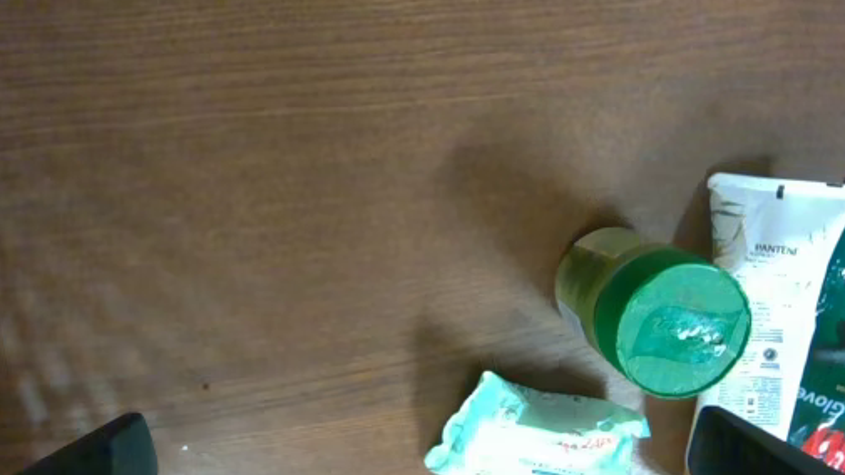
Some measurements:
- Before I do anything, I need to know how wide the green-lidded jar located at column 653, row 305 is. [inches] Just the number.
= 2.4
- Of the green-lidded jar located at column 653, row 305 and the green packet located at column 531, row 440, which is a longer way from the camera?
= green packet
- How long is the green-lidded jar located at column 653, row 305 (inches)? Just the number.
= 3.8
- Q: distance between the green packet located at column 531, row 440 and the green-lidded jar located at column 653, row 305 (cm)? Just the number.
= 11.0
